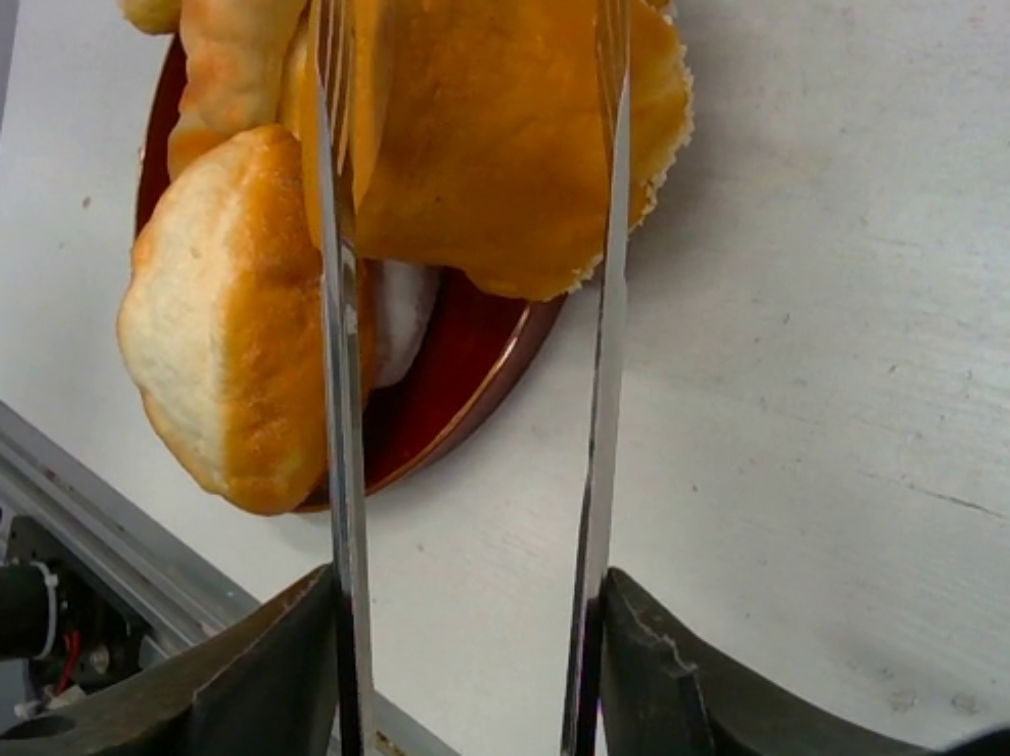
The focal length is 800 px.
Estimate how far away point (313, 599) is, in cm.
12.5
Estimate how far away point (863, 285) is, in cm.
22.6
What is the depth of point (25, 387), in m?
0.606
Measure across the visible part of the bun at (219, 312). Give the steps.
Real span ≈ 12.7 cm
Opposite edges: (216, 147), (224, 496)
Span in pixels = √((224 - 216)² + (496 - 147)²) = 349 px
